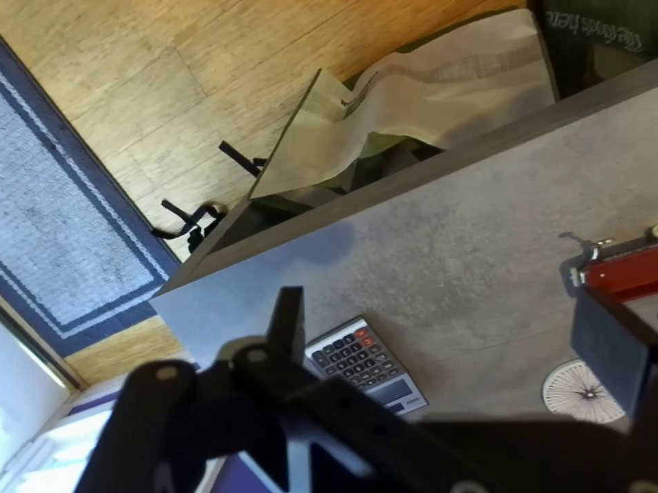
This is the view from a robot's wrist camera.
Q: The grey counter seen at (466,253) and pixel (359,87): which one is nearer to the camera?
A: The grey counter seen at (466,253)
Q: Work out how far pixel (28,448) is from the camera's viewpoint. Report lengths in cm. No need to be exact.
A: 190 centimetres
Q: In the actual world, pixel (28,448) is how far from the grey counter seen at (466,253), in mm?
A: 1997 millimetres
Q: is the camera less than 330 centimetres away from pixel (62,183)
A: Yes
